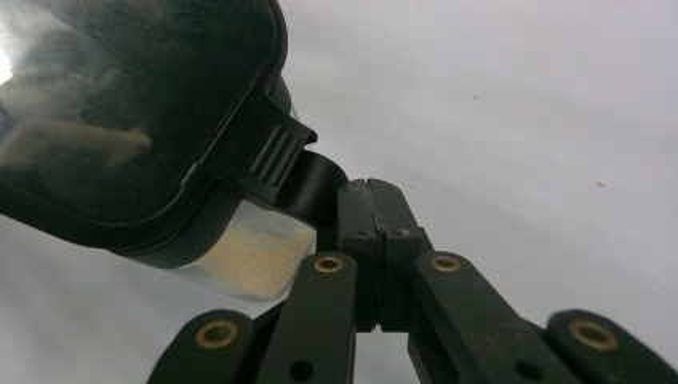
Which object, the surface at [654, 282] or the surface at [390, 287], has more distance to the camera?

The surface at [654, 282]

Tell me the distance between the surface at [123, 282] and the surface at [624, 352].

Approximately 20.2 centimetres

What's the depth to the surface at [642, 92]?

Approximately 16.0 centimetres

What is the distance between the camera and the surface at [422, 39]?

Approximately 20.7 centimetres

